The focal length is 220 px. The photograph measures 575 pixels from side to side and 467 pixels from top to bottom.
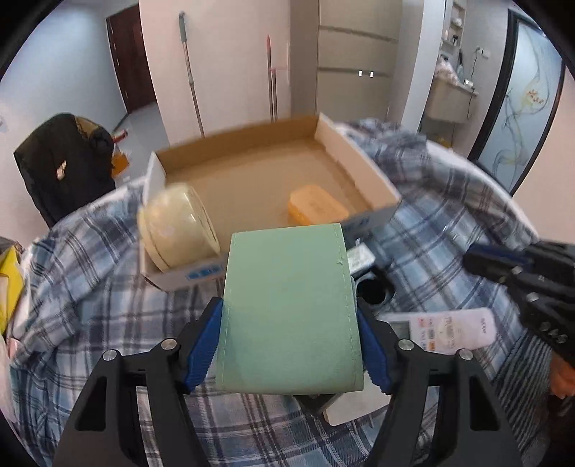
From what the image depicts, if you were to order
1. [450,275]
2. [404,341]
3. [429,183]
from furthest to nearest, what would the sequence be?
[429,183], [450,275], [404,341]

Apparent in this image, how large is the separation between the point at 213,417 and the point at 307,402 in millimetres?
78

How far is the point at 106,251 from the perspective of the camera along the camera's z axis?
195 millimetres

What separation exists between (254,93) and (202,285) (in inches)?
61.49

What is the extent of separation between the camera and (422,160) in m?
0.242

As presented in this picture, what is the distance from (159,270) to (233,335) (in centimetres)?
9.1

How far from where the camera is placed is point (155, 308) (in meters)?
0.171

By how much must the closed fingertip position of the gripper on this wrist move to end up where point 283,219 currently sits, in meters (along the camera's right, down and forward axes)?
(-0.004, -0.059, 0.095)

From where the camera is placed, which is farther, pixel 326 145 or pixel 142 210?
pixel 326 145

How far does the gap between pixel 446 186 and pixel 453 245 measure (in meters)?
0.092

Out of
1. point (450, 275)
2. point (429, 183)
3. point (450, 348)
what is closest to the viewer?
point (450, 348)

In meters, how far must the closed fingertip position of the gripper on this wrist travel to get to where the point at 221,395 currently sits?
0.094

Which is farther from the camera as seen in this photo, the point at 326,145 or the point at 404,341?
the point at 326,145

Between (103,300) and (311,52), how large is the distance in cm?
134.2

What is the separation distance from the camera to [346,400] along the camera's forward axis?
11.4 centimetres

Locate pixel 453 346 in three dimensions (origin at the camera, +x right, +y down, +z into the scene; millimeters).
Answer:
(140, 88, 131)

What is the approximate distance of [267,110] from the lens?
1431 mm

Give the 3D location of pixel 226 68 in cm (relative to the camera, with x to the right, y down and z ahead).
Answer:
(-40.2, -114.6, 107.3)

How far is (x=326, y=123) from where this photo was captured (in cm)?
27.3

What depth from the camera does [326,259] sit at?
0.121 meters

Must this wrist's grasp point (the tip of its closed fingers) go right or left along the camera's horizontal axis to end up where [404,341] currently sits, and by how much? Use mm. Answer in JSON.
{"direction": "right", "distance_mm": 48}

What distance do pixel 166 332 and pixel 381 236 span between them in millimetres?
229

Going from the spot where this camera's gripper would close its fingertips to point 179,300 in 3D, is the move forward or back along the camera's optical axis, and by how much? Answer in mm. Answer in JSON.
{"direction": "forward", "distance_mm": 46}

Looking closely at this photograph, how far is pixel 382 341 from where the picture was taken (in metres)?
0.077

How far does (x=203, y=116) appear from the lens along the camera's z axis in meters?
1.297

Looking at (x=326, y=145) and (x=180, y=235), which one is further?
(x=326, y=145)

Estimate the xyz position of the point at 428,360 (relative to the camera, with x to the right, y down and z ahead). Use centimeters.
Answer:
(5.3, 4.4, 6.2)
